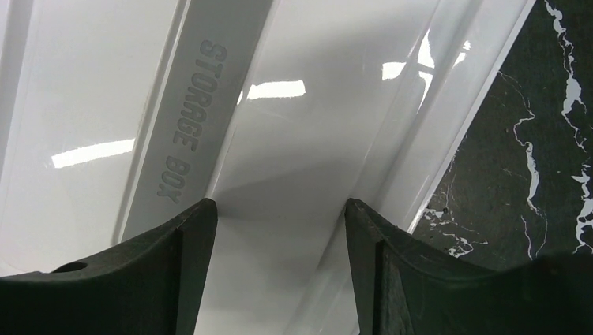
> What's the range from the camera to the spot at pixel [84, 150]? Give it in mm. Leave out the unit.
151
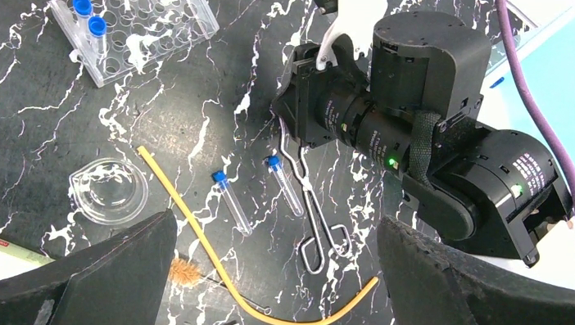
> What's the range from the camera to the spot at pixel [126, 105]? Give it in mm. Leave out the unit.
362
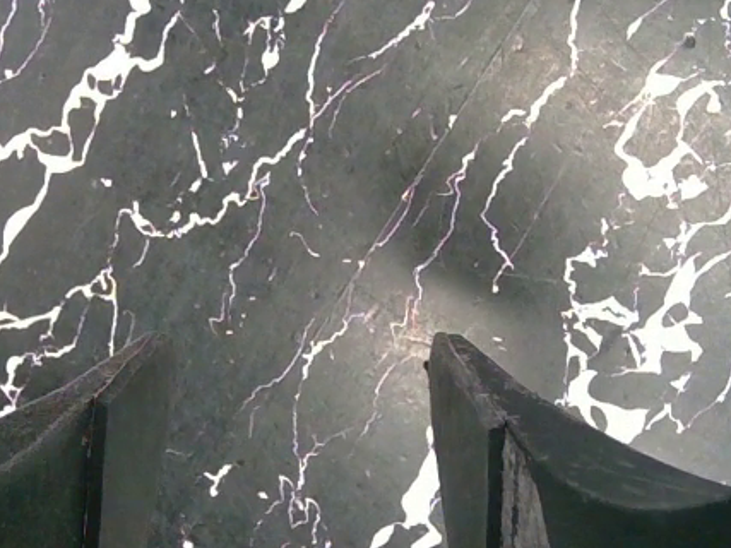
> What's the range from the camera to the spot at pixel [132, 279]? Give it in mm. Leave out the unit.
291
